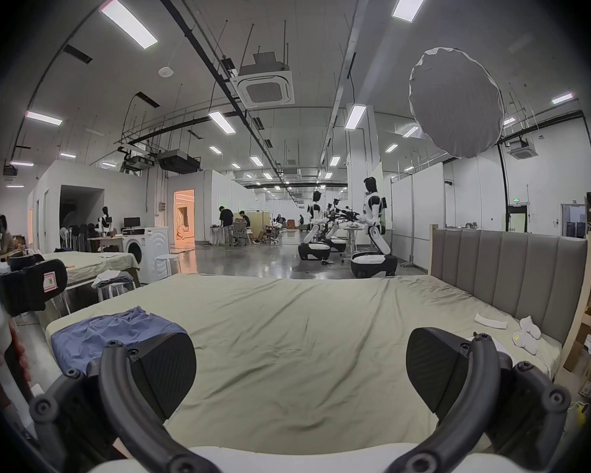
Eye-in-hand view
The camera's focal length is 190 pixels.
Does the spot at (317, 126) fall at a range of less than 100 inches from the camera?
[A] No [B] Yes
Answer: A
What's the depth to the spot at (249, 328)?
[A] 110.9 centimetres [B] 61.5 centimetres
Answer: B
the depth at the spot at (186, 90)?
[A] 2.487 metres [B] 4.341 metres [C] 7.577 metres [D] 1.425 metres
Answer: B
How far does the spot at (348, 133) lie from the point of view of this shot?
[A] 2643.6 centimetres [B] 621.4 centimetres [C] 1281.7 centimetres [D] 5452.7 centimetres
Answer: B
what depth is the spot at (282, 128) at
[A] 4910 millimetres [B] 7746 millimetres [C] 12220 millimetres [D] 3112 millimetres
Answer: B
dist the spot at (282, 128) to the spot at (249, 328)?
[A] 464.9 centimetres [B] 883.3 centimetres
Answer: B
